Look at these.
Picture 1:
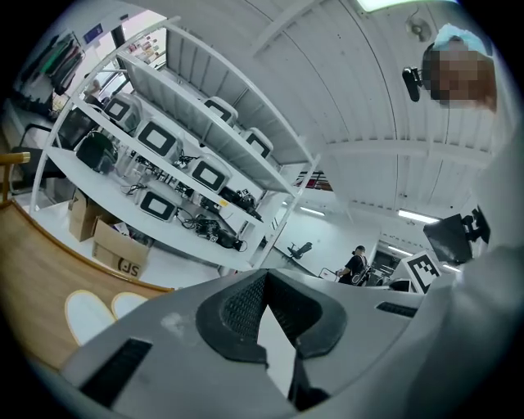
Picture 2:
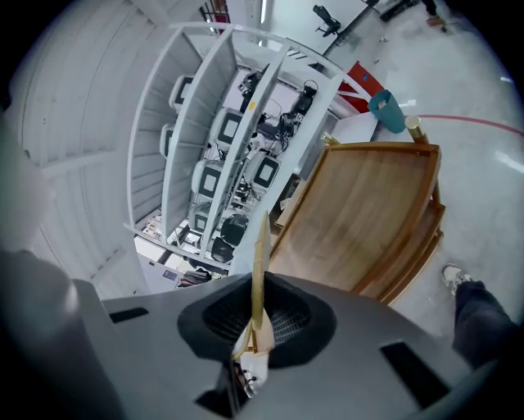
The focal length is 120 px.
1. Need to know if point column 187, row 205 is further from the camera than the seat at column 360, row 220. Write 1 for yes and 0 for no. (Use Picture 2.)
1
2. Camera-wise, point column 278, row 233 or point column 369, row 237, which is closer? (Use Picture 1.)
point column 278, row 233
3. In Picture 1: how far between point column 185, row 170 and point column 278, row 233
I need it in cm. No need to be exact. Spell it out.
ninety-five centimetres
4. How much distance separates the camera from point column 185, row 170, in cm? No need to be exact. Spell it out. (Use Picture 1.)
eighty-three centimetres
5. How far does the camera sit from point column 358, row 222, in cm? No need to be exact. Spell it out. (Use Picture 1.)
three hundred ninety-four centimetres
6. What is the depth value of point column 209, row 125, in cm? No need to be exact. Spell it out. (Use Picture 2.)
one hundred ten centimetres
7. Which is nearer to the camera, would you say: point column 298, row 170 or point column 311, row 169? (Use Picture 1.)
point column 311, row 169
